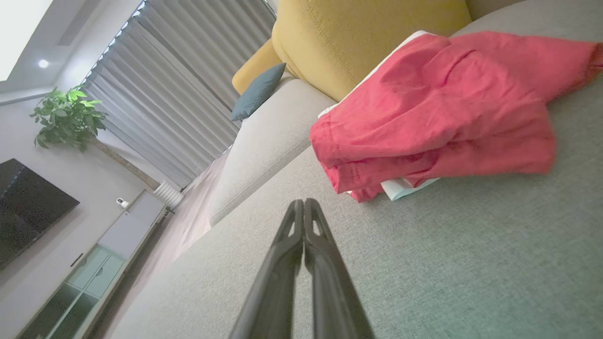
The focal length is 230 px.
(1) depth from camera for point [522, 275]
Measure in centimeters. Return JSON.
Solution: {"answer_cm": 12.4}
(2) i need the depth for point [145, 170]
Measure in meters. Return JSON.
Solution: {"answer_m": 3.697}
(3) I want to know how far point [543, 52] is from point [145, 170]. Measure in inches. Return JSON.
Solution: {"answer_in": 175.3}
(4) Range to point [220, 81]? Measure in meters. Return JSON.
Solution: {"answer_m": 3.479}
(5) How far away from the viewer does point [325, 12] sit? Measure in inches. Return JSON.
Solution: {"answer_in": 17.9}
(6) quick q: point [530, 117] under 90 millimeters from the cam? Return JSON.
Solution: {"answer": false}
